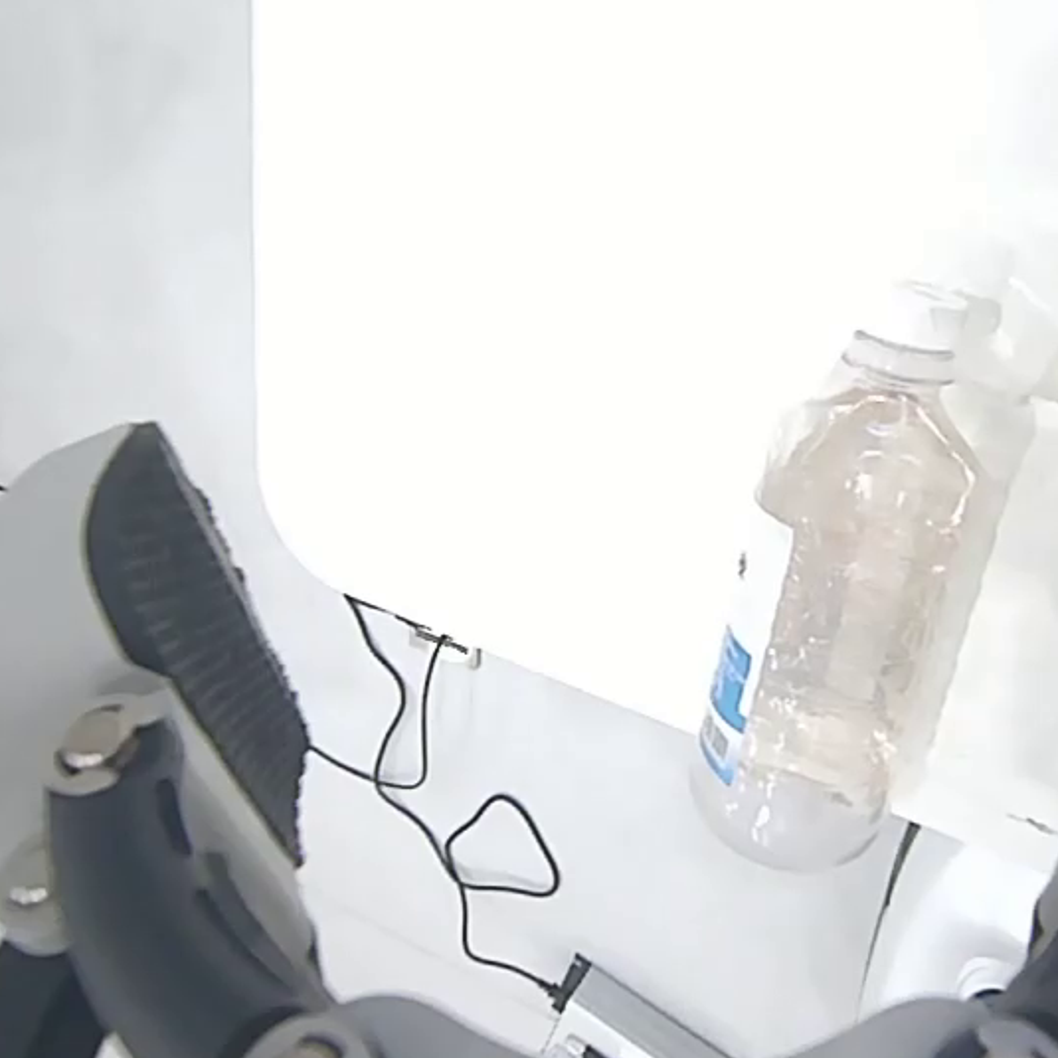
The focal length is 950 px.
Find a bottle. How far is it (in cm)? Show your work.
Position in the image: (865, 505)
Endpoints: (780, 867), (917, 286)
Span in pixels = √((917 − 780)² + (867 − 286)²) = 597 px
Actual span ≈ 18.4 cm
Distance = focal length × actual span / span in pixels = 950 × 18.4 / 597 = 29.3 cm
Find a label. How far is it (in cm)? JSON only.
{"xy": [768, 540], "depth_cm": 27.0}
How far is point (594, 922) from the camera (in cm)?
124.9
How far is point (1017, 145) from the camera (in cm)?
26.4
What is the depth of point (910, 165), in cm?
27.7
